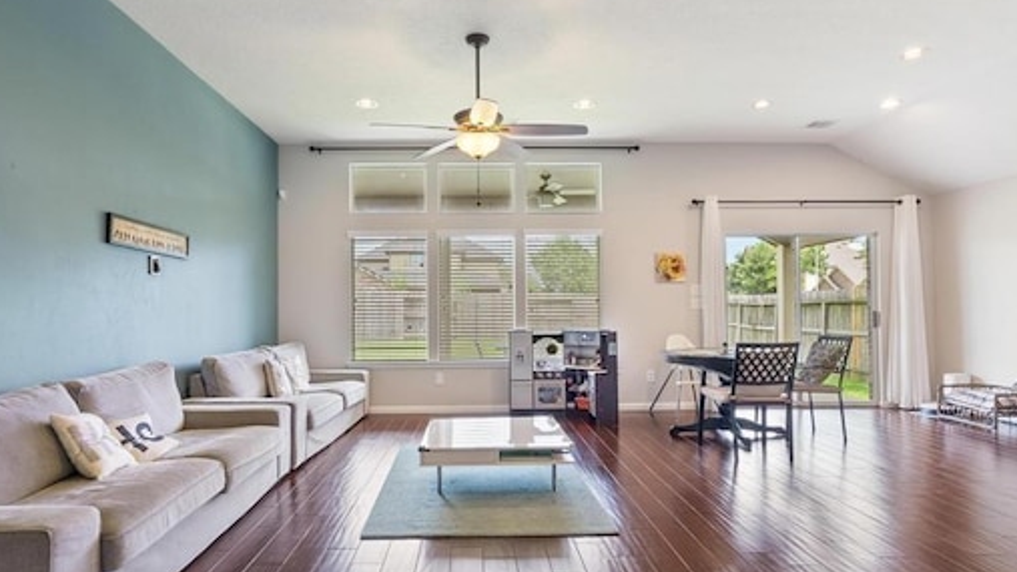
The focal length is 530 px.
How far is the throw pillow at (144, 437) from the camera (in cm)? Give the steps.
Opposite edges: (108, 423), (179, 446)
True span ~ 39.3 cm
Apparent span = sqrt((179 - 108)**2 + (446 - 423)**2) = 75 px
Distance from the camera = focal length * true span / apparent span = 530 * 39.3 / 75 = 277.7 cm
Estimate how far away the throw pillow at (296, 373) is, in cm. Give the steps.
Opposite edges: (287, 351), (304, 390)
True span ~ 42.8 cm
Apparent span = sqrt((304 - 287)**2 + (390 - 351)**2) = 43 px
Distance from the camera = focal length * true span / apparent span = 530 * 42.8 / 43 = 527.5 cm
